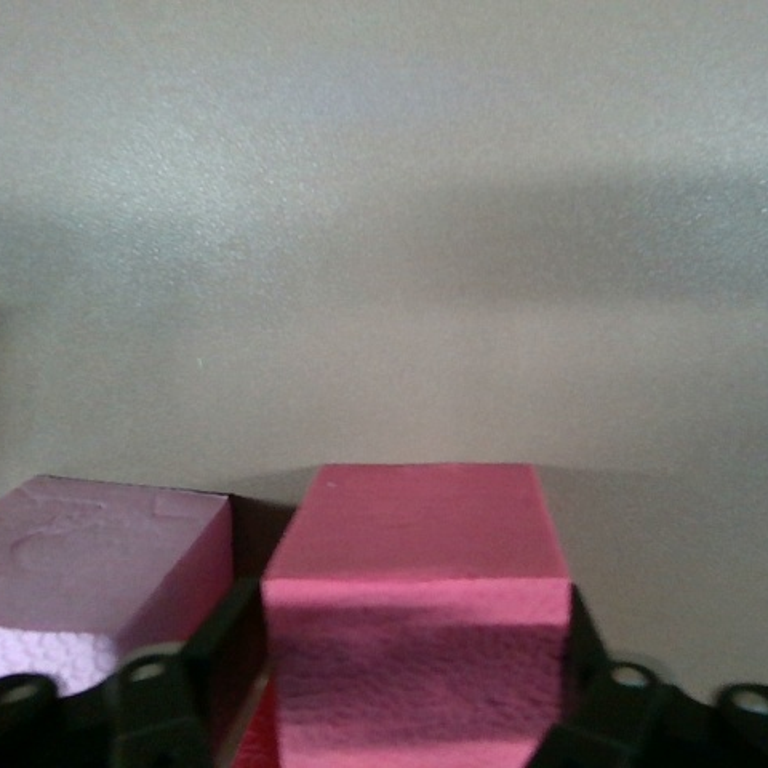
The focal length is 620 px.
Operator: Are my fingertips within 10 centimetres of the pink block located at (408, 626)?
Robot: yep
